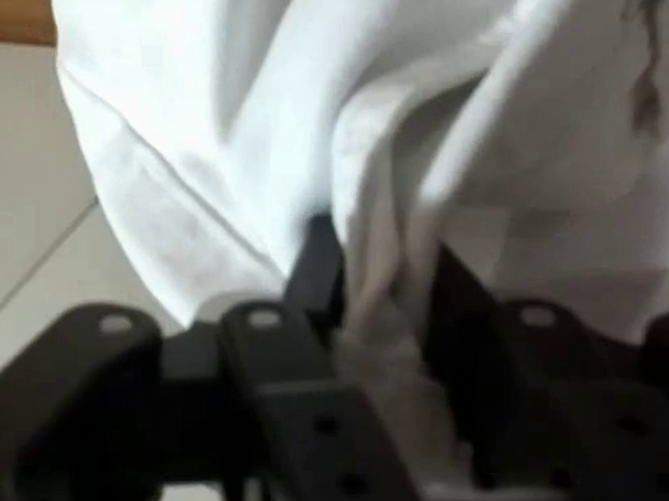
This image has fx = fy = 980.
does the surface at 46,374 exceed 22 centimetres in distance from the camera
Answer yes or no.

No.

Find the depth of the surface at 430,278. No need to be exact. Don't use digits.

Fifteen centimetres.

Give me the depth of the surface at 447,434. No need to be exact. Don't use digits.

Fourteen centimetres.

